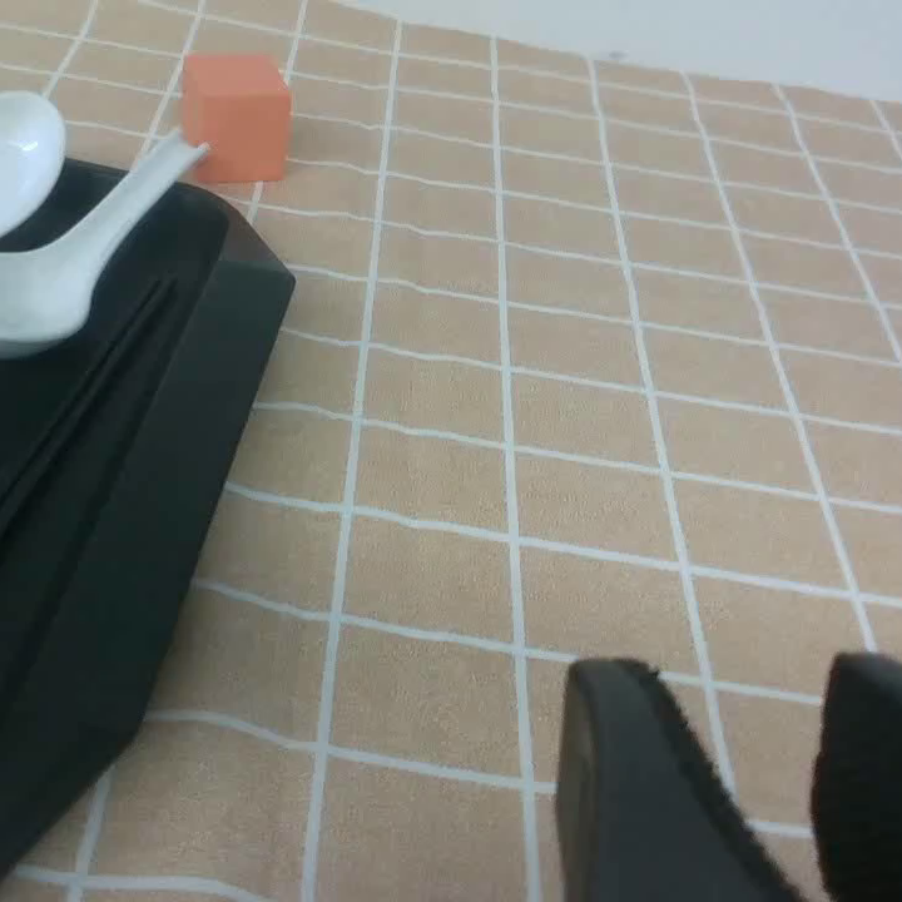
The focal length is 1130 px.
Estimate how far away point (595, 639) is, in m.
0.296
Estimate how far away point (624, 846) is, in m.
0.082
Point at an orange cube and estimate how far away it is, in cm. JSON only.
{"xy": [233, 85], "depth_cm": 41.6}
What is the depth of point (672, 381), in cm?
37.9
